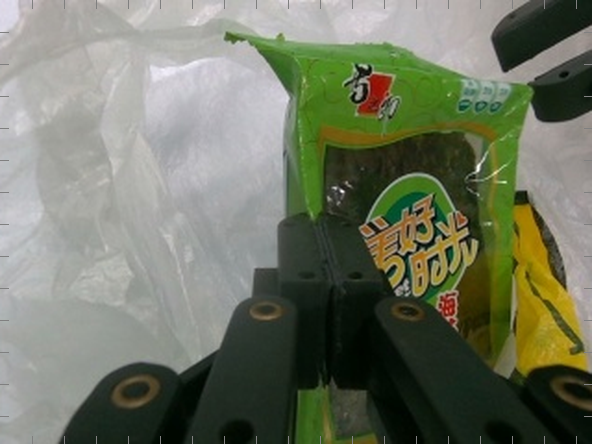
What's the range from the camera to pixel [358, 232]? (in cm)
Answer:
9.5
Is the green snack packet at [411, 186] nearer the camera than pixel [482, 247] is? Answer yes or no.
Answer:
Yes.
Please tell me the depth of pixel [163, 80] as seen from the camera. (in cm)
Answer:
21.6
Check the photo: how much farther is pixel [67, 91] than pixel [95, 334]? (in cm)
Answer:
4.4
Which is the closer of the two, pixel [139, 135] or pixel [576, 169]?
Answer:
pixel [139, 135]
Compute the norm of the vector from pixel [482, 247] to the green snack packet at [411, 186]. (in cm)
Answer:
4.2
